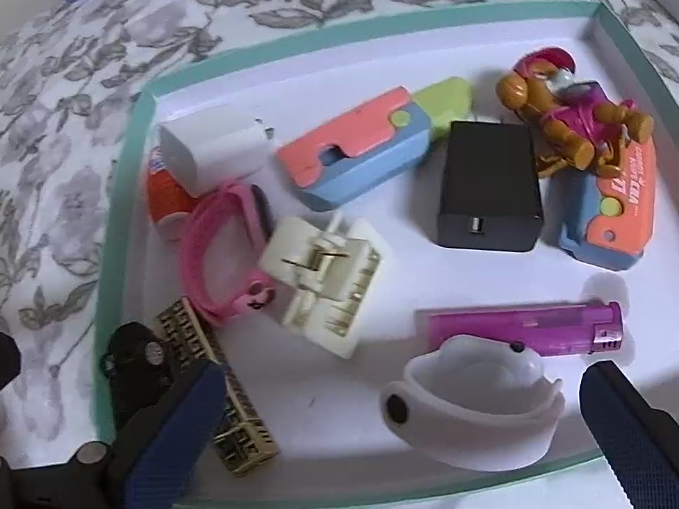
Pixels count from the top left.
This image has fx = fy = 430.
Which way would a fan aimed from the purple lighter at the pink watch push the air, right or left as seen by the camera?
Left.

Working right-to-left across the frame, which of the black block at (489,207) and the pink watch gets handled last, the pink watch or the black block at (489,207)?
The pink watch.

